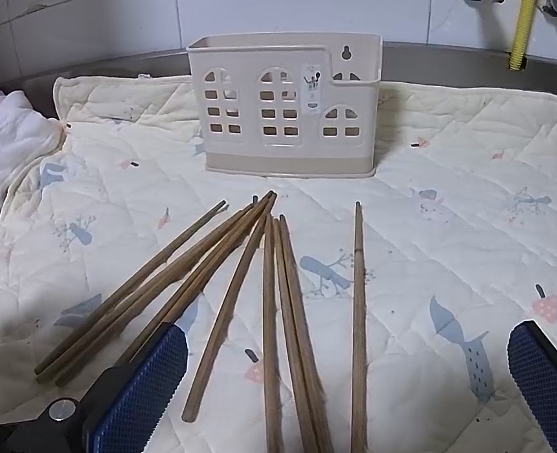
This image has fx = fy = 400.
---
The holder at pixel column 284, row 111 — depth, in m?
0.386

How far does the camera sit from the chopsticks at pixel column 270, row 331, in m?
0.274

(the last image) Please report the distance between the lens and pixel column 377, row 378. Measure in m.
0.237

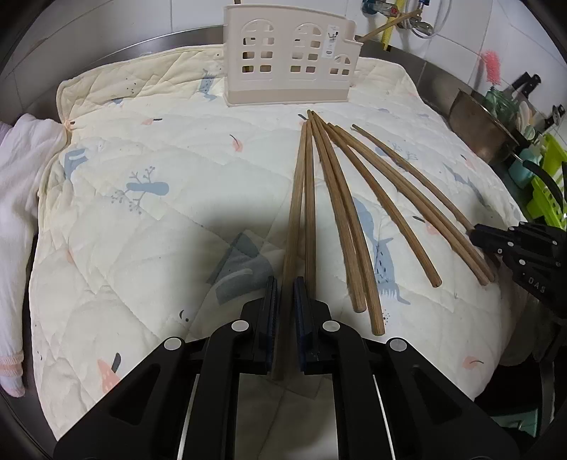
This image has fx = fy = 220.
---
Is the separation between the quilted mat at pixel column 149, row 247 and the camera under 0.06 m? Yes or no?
no

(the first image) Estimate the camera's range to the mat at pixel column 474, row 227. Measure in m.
0.337

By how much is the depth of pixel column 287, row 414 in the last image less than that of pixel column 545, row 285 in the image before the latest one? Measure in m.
0.186

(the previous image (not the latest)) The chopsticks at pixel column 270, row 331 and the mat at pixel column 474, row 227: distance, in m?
0.210

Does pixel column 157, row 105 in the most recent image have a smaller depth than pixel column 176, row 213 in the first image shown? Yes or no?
yes

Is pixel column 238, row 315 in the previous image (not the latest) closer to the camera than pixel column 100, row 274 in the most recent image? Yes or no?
no

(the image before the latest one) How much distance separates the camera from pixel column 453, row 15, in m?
0.421

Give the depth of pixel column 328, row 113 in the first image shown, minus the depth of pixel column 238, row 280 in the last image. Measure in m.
0.253

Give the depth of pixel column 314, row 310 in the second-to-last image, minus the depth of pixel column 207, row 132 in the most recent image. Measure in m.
0.076

